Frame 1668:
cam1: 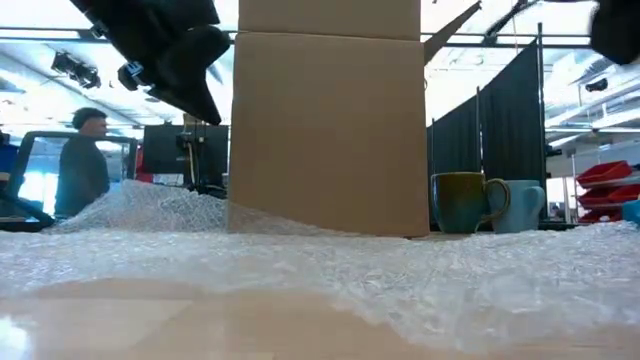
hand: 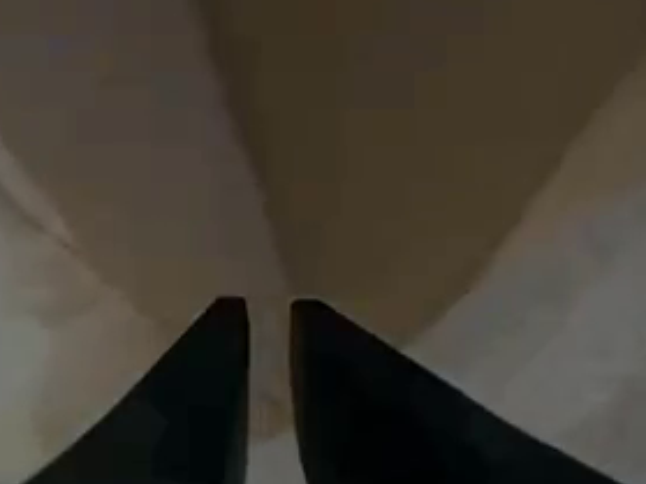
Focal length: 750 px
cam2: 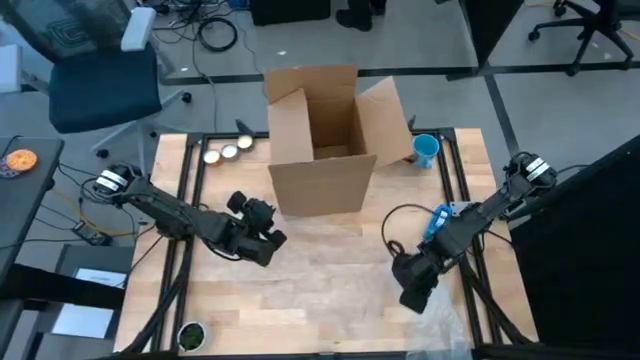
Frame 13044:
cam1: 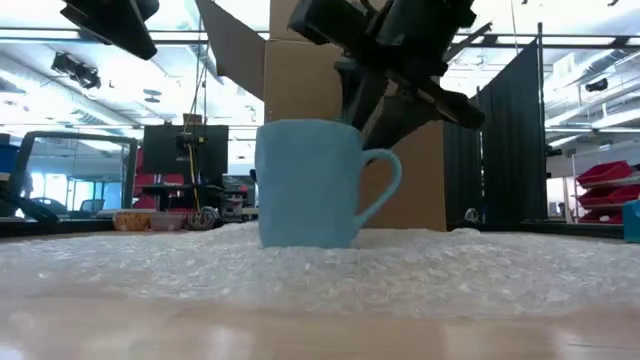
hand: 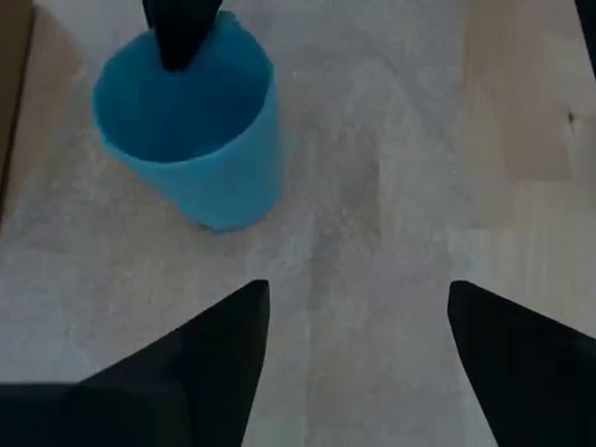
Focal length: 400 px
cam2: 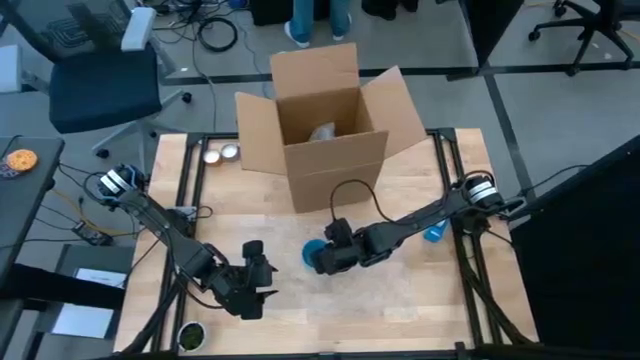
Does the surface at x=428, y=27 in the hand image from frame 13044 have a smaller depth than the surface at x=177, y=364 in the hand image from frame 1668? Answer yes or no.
No.
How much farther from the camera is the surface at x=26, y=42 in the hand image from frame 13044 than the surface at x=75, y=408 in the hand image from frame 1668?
8.4cm.
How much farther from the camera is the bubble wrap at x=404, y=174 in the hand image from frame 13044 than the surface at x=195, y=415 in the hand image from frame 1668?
20.0cm.
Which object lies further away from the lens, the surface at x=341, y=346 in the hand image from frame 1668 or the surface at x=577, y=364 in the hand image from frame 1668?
The surface at x=577, y=364 in the hand image from frame 1668.
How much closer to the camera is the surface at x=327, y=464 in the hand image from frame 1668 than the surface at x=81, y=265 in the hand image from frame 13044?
18.1cm.
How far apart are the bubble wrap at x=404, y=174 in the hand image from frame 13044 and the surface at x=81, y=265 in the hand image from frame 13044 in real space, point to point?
22.1cm.
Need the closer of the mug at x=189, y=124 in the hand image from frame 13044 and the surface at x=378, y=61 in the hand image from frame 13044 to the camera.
The mug at x=189, y=124 in the hand image from frame 13044.
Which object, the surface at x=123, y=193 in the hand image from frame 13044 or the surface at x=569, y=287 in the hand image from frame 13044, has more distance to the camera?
The surface at x=123, y=193 in the hand image from frame 13044.
